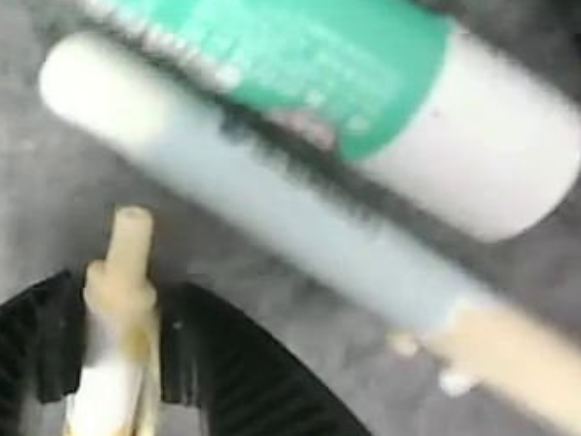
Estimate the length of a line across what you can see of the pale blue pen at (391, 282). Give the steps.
Actual span ≈ 1.2 cm
Edge pixels: (372, 312), (419, 241)
Span in the image = √((419 − 372)² + (312 − 241)²) = 85 px
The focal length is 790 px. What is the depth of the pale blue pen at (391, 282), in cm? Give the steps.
Distance from the camera = focal length × actual span / span in the image = 790 × 1.2 / 85 = 11.2 cm
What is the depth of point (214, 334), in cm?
11.1
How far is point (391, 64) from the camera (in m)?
0.09
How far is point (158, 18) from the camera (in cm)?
8.7
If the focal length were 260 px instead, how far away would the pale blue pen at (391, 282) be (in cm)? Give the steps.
Distance from the camera = focal length × actual span / span in the image = 260 × 1.2 / 85 = 3.7 cm
